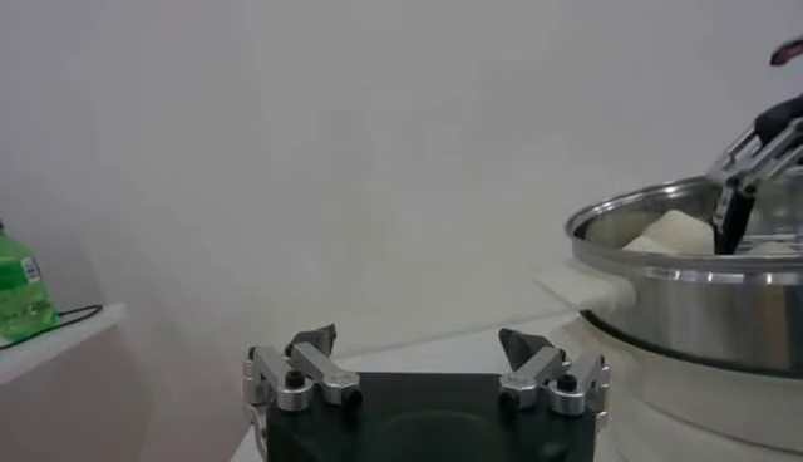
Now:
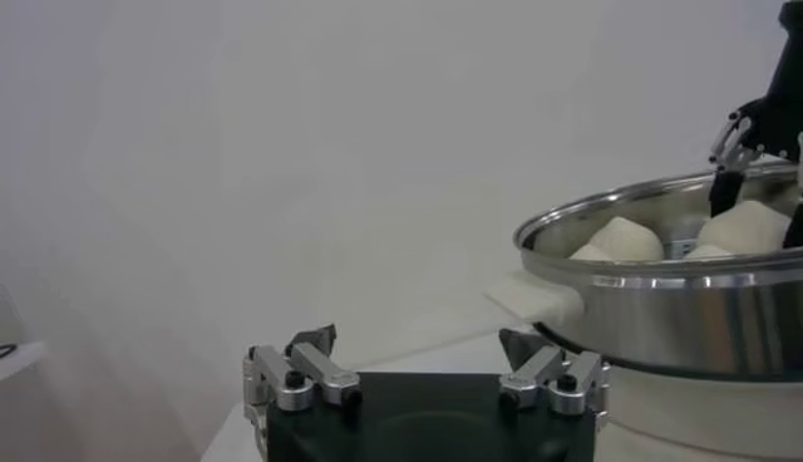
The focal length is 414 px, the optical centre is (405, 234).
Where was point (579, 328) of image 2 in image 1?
[629, 317]
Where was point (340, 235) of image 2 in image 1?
[389, 218]
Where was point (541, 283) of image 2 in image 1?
[592, 272]
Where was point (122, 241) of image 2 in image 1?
[188, 216]
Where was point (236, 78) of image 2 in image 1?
[296, 64]
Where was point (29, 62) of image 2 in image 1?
[113, 49]
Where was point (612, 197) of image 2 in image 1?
[669, 190]
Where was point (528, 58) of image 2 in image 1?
[586, 44]
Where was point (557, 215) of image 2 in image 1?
[610, 205]
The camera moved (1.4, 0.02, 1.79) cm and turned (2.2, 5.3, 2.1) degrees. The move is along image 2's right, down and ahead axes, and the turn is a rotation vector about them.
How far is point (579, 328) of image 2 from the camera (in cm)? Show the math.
In image 1: (629, 317)
Lens distortion: small
Without the rotation = (629, 317) rotated by (-2.2, -5.3, -2.1) degrees = (586, 322)
Shift in x = 586 - 579 = 7 px, too small to triangulate
Depth ≈ 29.8 cm
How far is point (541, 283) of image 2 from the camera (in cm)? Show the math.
In image 1: (592, 272)
Lens distortion: small
Without the rotation = (592, 272) rotated by (-2.2, -5.3, -2.1) degrees = (550, 280)
Shift in x = 550 - 541 = 9 px, too small to triangulate
Depth ≈ 32.0 cm
